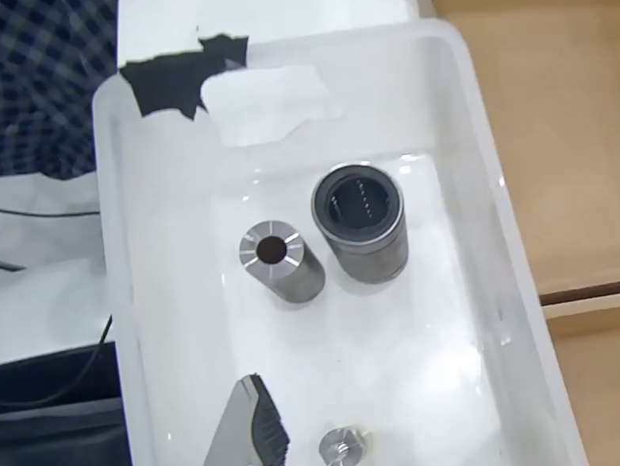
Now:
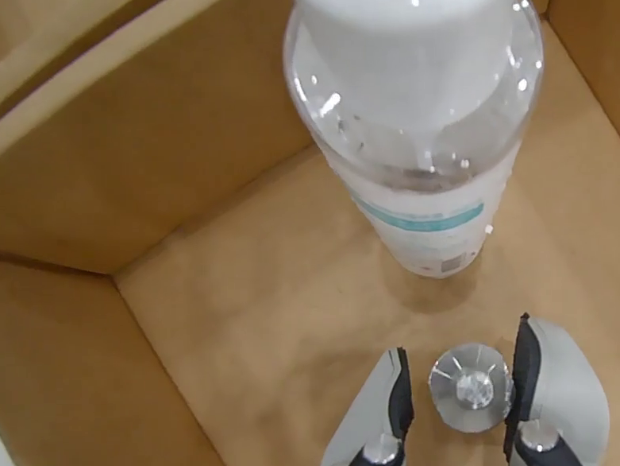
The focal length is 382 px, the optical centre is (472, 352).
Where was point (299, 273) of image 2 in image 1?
[608, 381]
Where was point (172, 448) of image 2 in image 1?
hidden
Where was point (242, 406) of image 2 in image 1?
hidden
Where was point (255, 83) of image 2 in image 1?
out of view
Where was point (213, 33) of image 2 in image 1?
out of view
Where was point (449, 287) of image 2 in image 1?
out of view
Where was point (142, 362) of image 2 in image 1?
hidden
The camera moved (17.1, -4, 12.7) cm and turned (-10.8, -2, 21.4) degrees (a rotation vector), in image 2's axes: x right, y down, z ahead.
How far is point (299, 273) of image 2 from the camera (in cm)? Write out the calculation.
In image 1: (608, 381)
Lens distortion: small
Without the rotation = (608, 381) rotated by (10.8, 2, -21.4) degrees = (613, 254)
Shift in x = 613 - 299 = 314 px
Pixels from centre = 613 - 472 = 141 px
Depth = (focal length * move right - pixels from centre * move ahead) / shift = (382 * 17.1 - 141 * 12.7) / 314 = (6532.2 - 1790.7) / 314 = 4741.5 / 314 = 15.1 cm
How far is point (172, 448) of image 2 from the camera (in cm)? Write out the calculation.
In image 1: hidden, so can't triangulate
Estimated depth ≈ 13.0 cm
